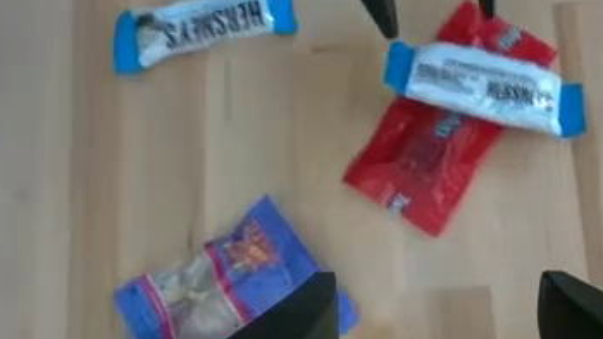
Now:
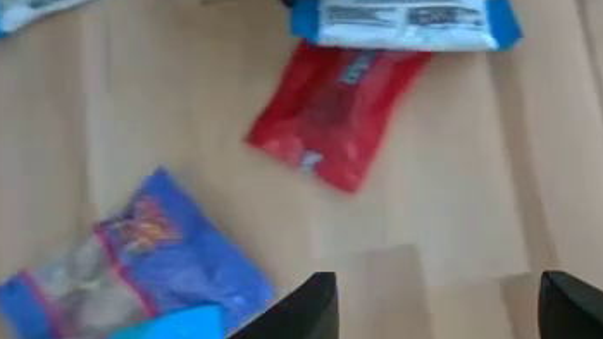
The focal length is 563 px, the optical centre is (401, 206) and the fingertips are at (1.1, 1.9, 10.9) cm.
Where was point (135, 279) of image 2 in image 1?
[237, 295]
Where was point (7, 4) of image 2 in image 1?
[148, 43]
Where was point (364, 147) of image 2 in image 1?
[449, 195]
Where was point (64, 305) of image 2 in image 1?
[174, 310]
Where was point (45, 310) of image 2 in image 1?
[158, 313]
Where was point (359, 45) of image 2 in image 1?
[441, 105]
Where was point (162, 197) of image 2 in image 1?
[266, 222]
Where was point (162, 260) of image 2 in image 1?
[263, 280]
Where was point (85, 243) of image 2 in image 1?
[195, 257]
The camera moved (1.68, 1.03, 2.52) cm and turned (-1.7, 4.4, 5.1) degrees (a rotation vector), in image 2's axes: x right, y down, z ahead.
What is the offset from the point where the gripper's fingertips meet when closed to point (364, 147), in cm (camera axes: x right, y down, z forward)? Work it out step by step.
Match in image 1: (449, 195)
Lens distortion: small
With the camera's turn undone = (449, 195) rotated by (1.7, -4.4, -5.1) degrees = (404, 176)
Disparity in x = 404 - 364 = 40 px
Pixels from centre = 404 - 401 = 3 px
Depth = (focal length * move right - pixels from centre * move ahead) / disparity = (563 * 1.68 - 3 * 2.52) / 40 = (945.84 - 7.56) / 40 = 938.28 / 40 = 23.5 cm
Right of the camera = (x - centre x) * depth / focal length = (364 - 401) * 23.5 / 563 = -1.5 cm
Down from the camera = (y - centre y) * depth / focal length = (147 - 206) * 23.5 / 563 = -2.5 cm
From the fingertips = (right, down, depth) - fingertips = (-1.5, -2.5, 23.5) - (1.1, 1.9, 10.9) = (-2.6, -4.4, 12.6) cm
Would closing now pinch that exact spot? no
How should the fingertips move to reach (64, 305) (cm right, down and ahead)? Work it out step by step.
Match in image 1: (174, 310)
Lens distortion: small
With the camera's turn undone = (174, 310) rotated by (1.7, -4.4, -5.1) degrees = (133, 318)
Disparity in x = 133 - 64 = 69 px
Pixels from centre = 133 - 401 = -268 px
Depth = (focal length * move right - pixels from centre * move ahead) / disparity = (563 * 1.68 - (-268) * 2.52) / 69 = (945.84 - (-675.36)) / 69 = 1621.2 / 69 = 23.5 cm
Right of the camera = (x - centre x) * depth / focal length = (64 - 401) * 23.5 / 563 = -14.1 cm
Down from the camera = (y - centre y) * depth / focal length = (305 - 206) * 23.5 / 563 = 4.1 cm
From the fingertips = (right, down, depth) - fingertips = (-14.1, 4.1, 23.5) - (1.1, 1.9, 10.9) = (-15.2, 2.2, 12.6) cm
Would closing now pinch that exact spot? no
